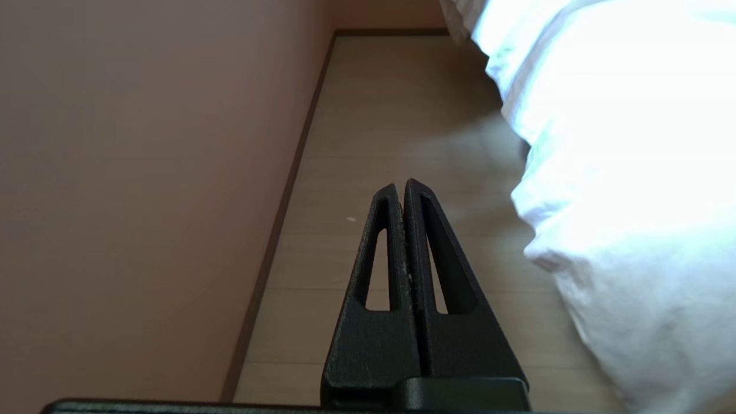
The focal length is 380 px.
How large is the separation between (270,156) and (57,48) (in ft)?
2.317

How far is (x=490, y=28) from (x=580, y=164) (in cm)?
82.5

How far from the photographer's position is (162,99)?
1.905 feet

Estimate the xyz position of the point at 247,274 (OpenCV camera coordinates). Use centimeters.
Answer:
(-29.0, 16.1, 92.2)

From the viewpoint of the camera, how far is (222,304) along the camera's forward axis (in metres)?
0.790

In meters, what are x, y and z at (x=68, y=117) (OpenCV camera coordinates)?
(-0.319, -0.095, 0.409)

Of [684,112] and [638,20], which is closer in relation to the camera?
[684,112]

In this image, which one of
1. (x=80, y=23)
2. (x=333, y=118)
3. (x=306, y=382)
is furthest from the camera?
(x=333, y=118)

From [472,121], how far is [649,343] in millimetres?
1247

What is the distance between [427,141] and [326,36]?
94.9cm

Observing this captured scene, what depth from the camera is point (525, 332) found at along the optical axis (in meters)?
0.898

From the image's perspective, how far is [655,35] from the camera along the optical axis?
616 millimetres

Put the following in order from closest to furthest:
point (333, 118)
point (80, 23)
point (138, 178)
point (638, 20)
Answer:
point (80, 23), point (138, 178), point (638, 20), point (333, 118)

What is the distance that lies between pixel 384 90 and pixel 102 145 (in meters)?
1.505

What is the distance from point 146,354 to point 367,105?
4.539 ft

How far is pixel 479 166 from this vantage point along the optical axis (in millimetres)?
1376

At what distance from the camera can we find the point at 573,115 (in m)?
0.648

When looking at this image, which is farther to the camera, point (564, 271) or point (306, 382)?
point (306, 382)

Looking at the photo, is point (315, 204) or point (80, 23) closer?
point (80, 23)

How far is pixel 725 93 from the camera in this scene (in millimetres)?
489

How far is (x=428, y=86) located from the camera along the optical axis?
1841 millimetres

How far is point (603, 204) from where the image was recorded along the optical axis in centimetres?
53.1

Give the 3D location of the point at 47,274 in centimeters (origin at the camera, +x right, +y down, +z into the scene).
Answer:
(-32.2, 6.7, 38.3)
